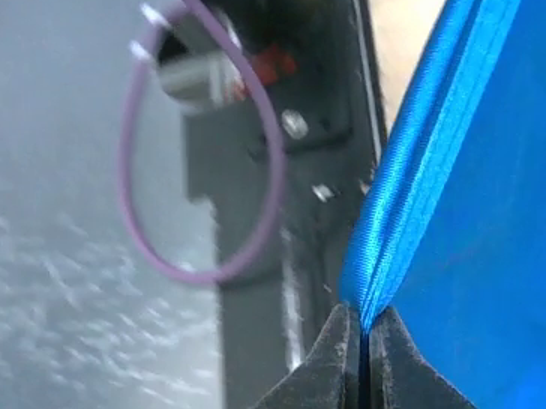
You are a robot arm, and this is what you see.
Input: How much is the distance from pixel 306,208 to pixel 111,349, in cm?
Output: 15.5 centimetres
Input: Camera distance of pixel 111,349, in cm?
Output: 43.0 centimetres
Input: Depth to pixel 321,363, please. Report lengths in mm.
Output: 104 millimetres
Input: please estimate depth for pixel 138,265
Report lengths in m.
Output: 0.442 metres
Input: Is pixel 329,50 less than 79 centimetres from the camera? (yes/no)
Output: yes
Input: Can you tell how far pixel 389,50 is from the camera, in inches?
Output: 16.6 inches
